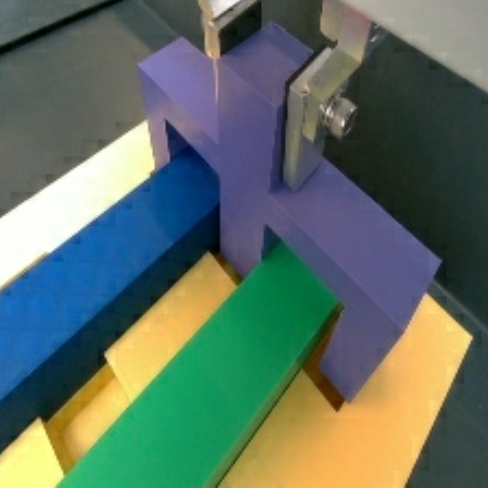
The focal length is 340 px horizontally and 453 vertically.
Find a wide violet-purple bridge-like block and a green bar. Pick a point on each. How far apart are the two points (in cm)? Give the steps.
Wide violet-purple bridge-like block: pixel (229, 110), depth ≈ 13.6 cm
Green bar: pixel (192, 423), depth ≈ 13.2 cm
Gap across the image ≈ 9.4 cm
Depth gap = 13.6 - 13.2 = 0.4 cm
Total distance = √(gap across the image² + depth gap²) = √(9.4² + 0.4²) = 9.4 cm
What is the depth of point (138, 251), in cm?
16.8
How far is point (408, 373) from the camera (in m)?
0.176
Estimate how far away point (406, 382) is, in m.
0.174
